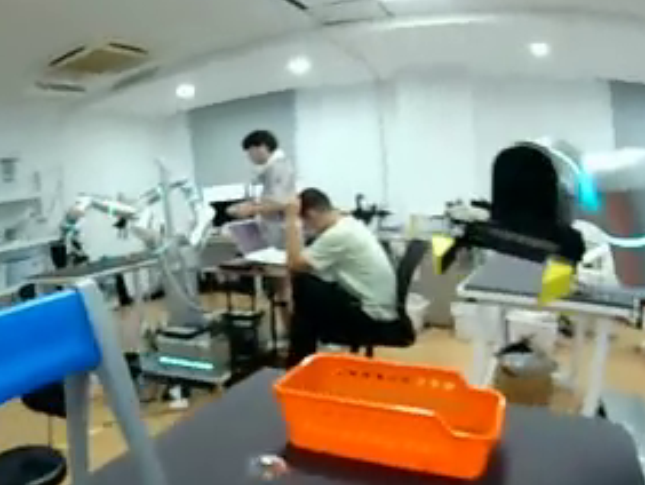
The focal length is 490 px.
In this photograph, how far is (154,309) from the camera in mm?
5085

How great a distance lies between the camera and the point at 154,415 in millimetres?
2398

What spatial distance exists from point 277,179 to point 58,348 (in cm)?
278.5

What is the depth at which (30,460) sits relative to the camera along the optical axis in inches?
47.43

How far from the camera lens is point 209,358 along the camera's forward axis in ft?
8.777

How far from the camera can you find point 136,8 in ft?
9.979

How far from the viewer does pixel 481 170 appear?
5.115 metres

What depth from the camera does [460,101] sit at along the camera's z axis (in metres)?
5.006

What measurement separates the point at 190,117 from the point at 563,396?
5778mm

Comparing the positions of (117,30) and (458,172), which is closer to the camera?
(117,30)

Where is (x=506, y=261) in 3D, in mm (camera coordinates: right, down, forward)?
(1036, 61, 2614)

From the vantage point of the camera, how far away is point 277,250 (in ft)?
9.848

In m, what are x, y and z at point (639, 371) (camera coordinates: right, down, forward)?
(2.351, 0.736, 2.924)

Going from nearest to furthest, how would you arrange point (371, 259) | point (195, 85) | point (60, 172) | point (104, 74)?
point (371, 259) → point (104, 74) → point (60, 172) → point (195, 85)

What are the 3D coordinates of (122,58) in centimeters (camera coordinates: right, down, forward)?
(-169.5, -178.6, 398.0)

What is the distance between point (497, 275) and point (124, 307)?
4.360m

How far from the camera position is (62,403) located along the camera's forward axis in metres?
1.330

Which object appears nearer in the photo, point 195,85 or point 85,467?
point 85,467

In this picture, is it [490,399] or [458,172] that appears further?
[458,172]

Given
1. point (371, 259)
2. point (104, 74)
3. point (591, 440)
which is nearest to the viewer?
point (591, 440)

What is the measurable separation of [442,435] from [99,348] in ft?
1.274

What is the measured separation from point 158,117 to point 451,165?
3.841 meters

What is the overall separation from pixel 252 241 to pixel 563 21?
296.9cm
